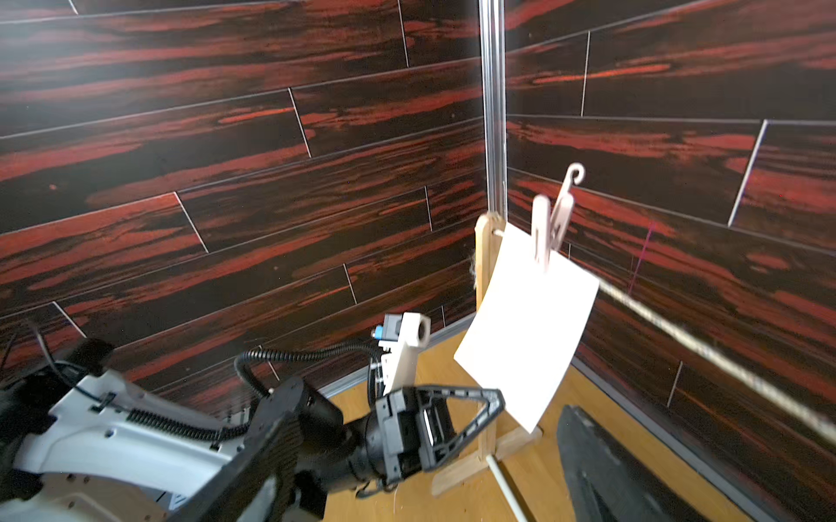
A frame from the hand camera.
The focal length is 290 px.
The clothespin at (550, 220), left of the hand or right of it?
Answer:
right
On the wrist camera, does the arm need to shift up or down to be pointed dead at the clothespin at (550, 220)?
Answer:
up
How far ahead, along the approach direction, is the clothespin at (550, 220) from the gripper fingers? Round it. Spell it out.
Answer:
fifteen centimetres
